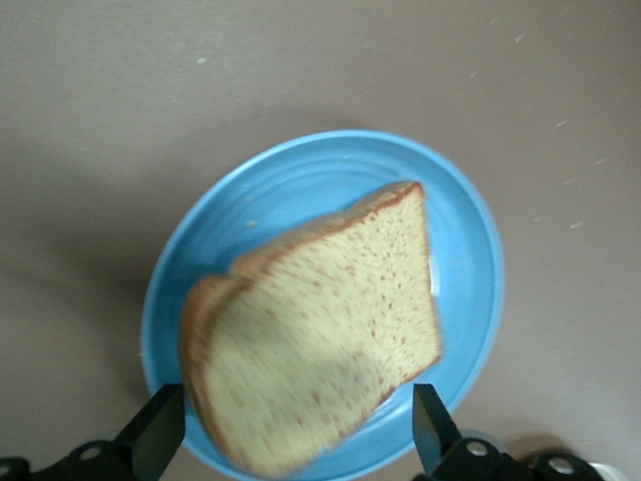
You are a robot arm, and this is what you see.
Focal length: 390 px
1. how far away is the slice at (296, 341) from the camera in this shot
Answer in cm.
Close to 17.4 centimeters.
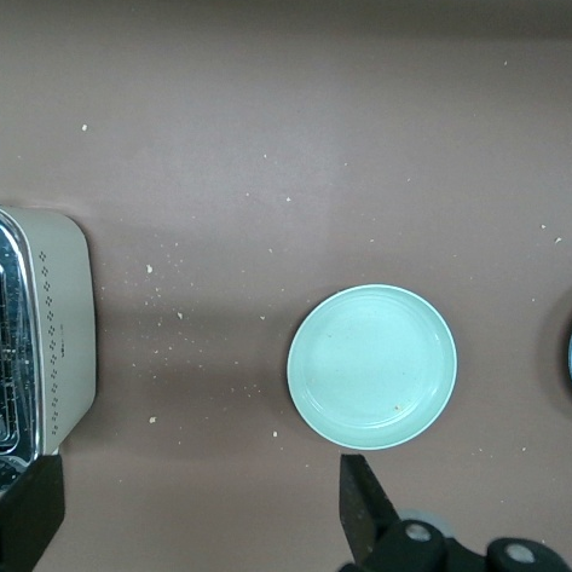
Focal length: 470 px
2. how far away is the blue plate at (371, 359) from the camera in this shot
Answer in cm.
Close to 56.1 centimeters.
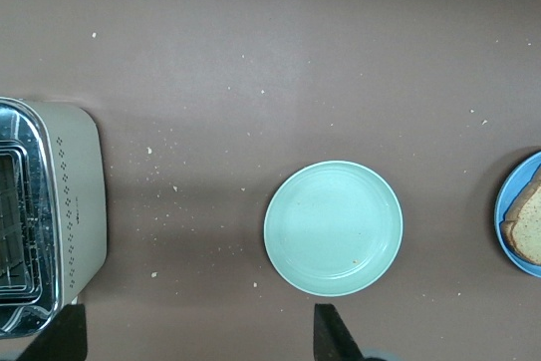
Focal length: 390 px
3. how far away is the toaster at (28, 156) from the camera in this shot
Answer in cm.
Close to 37.2 centimeters.
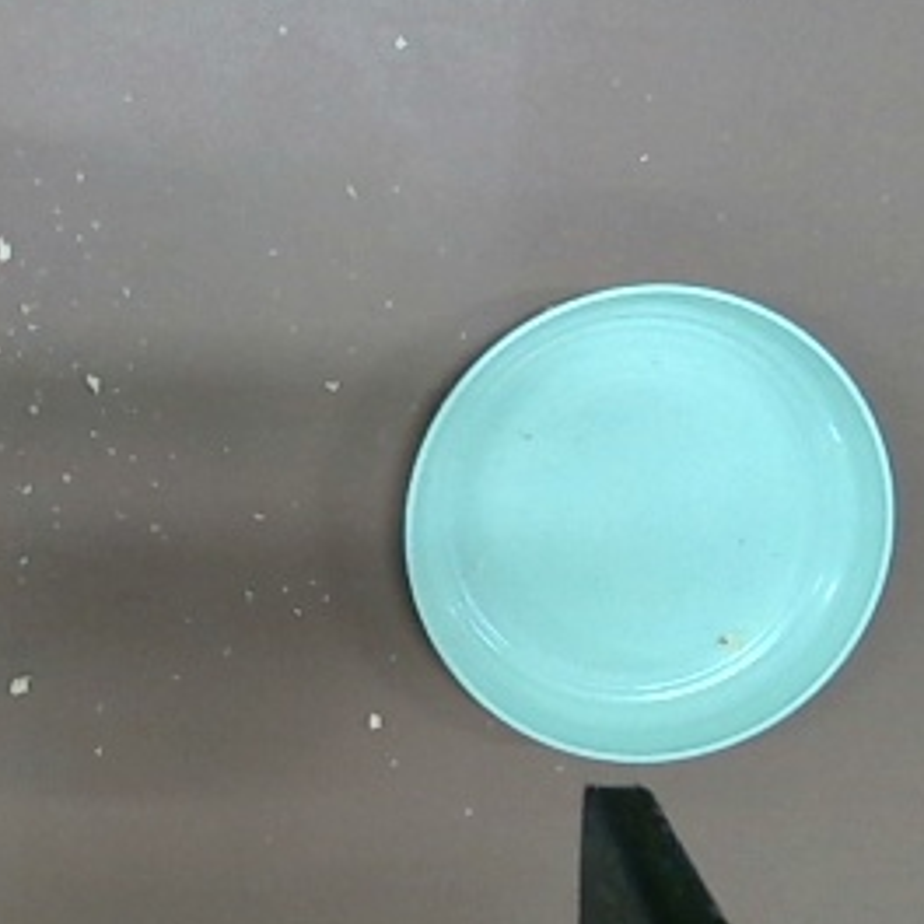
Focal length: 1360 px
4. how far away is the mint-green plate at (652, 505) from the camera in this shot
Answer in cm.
Close to 56.3 centimeters.
